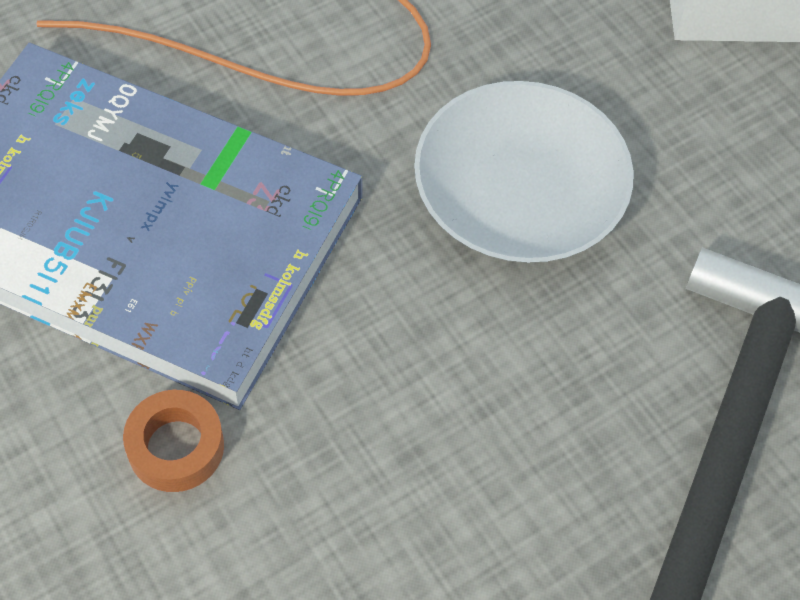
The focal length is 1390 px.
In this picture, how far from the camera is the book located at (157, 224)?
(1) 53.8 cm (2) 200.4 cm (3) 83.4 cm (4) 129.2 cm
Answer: 3
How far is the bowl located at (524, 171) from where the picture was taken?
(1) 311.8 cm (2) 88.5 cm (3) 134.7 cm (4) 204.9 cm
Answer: 2
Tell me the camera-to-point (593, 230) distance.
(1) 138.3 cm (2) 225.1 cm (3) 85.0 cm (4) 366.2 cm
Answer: 3
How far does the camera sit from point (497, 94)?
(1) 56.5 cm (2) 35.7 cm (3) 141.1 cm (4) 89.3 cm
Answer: 4
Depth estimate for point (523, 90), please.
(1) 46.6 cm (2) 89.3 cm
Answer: 2
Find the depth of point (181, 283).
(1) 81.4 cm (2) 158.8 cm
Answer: 1
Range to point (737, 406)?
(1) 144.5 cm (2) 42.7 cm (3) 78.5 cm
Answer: 3
